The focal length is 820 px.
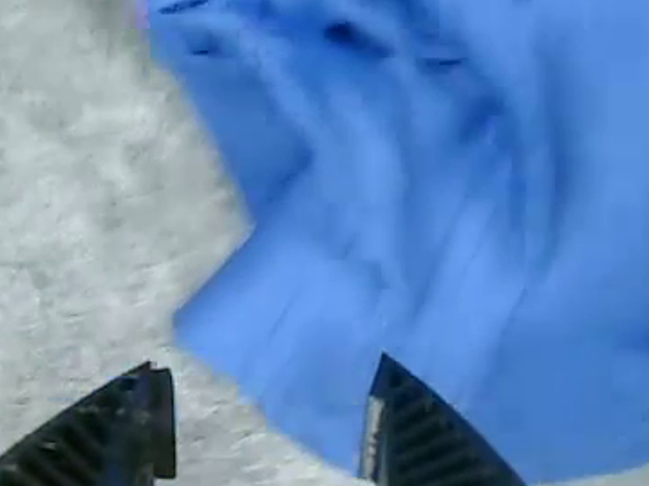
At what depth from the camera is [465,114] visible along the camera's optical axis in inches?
7.45

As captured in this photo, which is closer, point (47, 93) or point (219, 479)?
point (47, 93)

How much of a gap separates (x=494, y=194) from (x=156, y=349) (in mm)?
94

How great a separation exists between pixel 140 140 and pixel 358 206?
53mm

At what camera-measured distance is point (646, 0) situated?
18.0 cm

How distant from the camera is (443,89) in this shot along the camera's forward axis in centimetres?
18.6

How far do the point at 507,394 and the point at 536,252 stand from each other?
0.040m

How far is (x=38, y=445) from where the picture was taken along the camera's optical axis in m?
0.107

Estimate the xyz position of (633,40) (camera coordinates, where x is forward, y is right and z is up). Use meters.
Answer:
(0.183, 0.064, 0.042)

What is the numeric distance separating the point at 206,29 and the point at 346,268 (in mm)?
65

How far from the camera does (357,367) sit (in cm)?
21.2

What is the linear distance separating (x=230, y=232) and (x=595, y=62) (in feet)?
0.291

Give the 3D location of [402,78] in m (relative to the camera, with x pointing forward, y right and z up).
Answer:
(0.184, 0.017, 0.036)

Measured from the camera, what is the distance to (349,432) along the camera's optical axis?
0.730 ft

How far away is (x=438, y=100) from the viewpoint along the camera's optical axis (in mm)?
187

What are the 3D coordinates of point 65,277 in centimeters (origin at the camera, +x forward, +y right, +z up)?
(20.5, -6.6, -0.9)

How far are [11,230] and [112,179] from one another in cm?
3.0

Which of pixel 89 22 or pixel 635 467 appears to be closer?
pixel 89 22

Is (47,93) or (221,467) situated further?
(221,467)

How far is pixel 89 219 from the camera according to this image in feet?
0.649

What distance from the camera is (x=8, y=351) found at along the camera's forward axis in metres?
0.214
